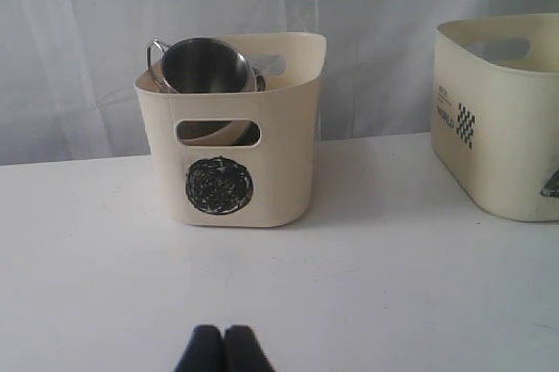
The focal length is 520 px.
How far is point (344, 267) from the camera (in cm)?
45.9
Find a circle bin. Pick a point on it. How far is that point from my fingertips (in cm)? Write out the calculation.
Where the fingertips would meet: at (223, 363), depth ~ 12.0 cm
Circle bin: at (254, 186), depth ~ 49.3 cm
Forward = object depth - fingertip depth = 49.3 - 12.0 = 37.3 cm
Right of the fingertips ~ 3.5 cm
Down from the fingertips ~ -6.8 cm
Straight-line distance = sqrt(forward**2 + right**2 + down**2) = sqrt(37.3**2 + 3.5**2 + (-6.8)**2) = 38.1 cm
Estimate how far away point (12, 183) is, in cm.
68.4
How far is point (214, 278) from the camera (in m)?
0.461
